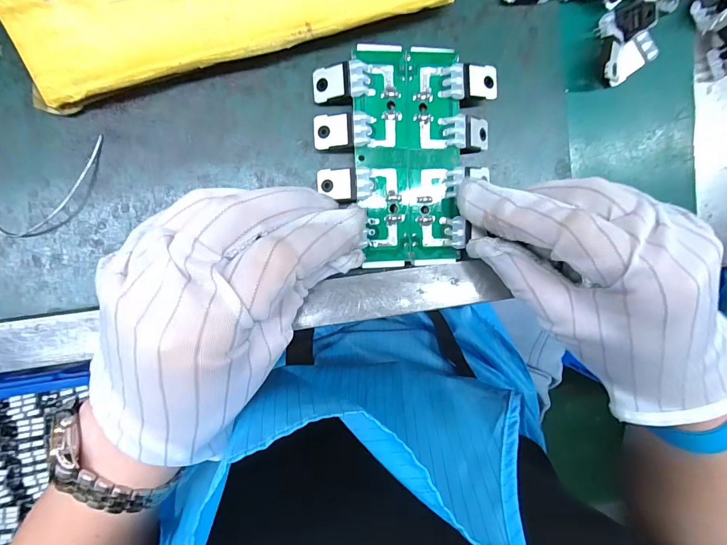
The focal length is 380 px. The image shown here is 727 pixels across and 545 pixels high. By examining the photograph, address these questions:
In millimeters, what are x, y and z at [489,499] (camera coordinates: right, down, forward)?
(53, 96, 163)

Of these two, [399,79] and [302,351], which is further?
[302,351]

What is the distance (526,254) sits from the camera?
0.183m

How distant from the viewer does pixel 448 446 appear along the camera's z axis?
0.190 metres

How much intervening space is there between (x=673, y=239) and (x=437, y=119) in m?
0.116

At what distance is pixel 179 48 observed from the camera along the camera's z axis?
0.172m

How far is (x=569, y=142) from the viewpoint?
0.708ft

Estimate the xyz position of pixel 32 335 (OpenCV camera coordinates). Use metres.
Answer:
(-0.161, 0.031, 0.187)

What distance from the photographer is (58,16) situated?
0.161 m

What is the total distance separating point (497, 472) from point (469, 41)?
0.704ft

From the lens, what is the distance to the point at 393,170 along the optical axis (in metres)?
0.194

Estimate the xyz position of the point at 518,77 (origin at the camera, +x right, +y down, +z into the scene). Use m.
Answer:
(0.084, -0.106, 0.208)

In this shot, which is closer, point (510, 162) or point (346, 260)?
point (346, 260)

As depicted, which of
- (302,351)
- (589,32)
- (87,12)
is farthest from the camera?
(302,351)

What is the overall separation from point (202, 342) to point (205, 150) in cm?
11.0

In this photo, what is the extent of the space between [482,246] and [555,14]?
135 mm

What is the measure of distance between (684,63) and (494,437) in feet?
0.740

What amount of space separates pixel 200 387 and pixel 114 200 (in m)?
0.116

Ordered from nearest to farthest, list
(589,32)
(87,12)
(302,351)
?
(87,12), (589,32), (302,351)

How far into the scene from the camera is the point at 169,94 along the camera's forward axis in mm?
189

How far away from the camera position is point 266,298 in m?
0.139

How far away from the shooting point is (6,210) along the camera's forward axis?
0.606ft
